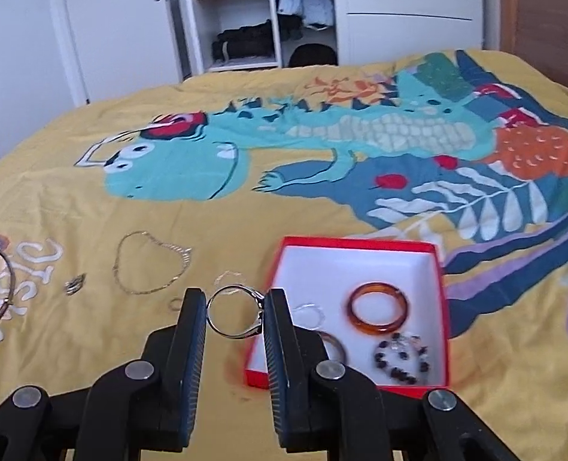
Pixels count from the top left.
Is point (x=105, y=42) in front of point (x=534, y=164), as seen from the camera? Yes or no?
no
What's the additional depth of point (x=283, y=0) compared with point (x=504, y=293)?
around 105.5 cm
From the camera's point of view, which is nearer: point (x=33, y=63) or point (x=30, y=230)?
point (x=30, y=230)
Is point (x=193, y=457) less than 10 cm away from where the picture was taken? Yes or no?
no
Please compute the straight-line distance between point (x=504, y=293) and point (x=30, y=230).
around 79.6 cm
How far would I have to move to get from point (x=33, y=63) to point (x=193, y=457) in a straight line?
around 247.9 cm
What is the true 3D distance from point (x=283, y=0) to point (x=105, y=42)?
around 127.4 cm
